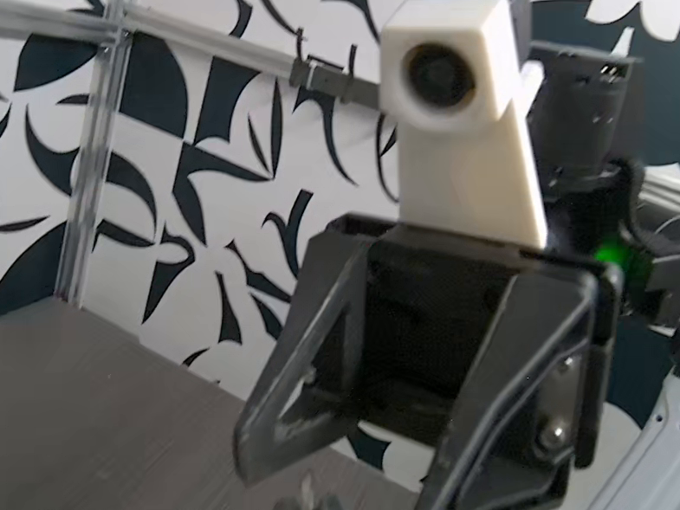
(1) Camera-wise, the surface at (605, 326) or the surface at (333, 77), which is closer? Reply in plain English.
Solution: The surface at (605, 326) is nearer.
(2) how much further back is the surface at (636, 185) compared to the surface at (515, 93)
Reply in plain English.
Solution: 11.0 cm, approximately.
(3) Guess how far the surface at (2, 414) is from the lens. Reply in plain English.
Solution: I'd estimate 67.6 cm.
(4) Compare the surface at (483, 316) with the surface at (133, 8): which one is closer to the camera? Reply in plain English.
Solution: Closer: the surface at (483, 316)
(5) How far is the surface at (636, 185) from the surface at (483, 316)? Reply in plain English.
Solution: That's roughly 13.1 cm.
